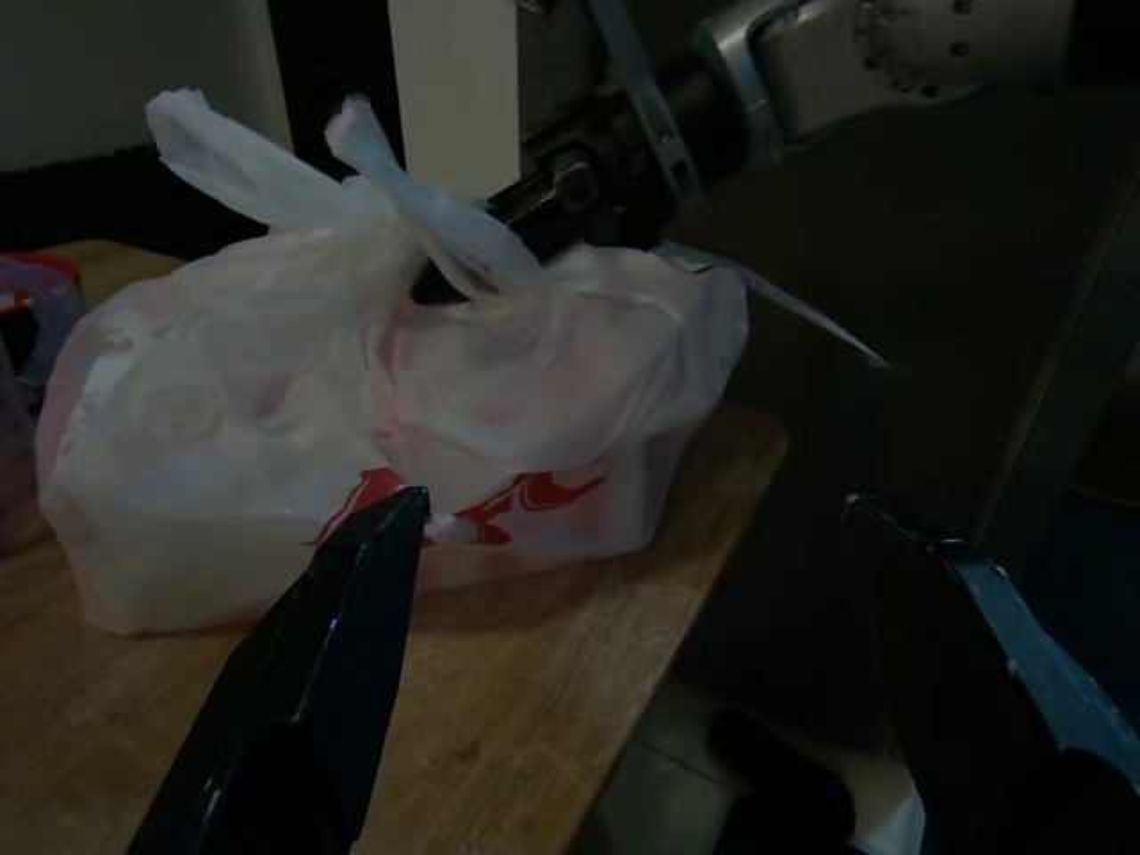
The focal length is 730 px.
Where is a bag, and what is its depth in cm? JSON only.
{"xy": [373, 428], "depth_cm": 26.0}
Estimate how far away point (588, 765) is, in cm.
22.3
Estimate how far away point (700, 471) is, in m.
0.359
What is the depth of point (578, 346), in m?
0.258
